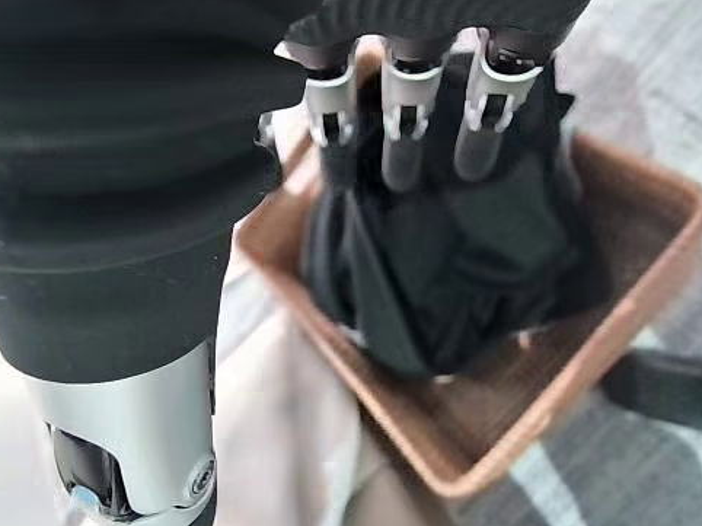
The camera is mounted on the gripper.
Prompt: How far is point (689,437) from where the picture was taken in centimetres?
Response: The distance from the camera to point (689,437) is 44.6 centimetres.

Prompt: How far is point (656,292) from where the picture was taken in centimetres?
Response: The distance from the camera to point (656,292) is 33.6 centimetres.

Prompt: How far is point (612,263) from where the picture was taken in centimetres?
Response: The distance from the camera to point (612,263) is 40.6 centimetres.

Prompt: How far is point (412,407) from where the picture was taken in centimetres?
Response: The distance from the camera to point (412,407) is 42.6 centimetres.

Prompt: How far is point (539,264) from where the picture was taken in centimetres?
Response: The distance from the camera to point (539,264) is 34.8 centimetres.

Prompt: How far is point (507,424) from where the picture was taken in centimetres?
Response: The distance from the camera to point (507,424) is 41.0 centimetres.

Prompt: Is point (522,490) less than 30 centimetres out from the lens?
Response: No

Prompt: I want to know how far point (539,264) is from point (656,292). Answer in centimetres.
Response: The distance from point (539,264) to point (656,292) is 8.2 centimetres.

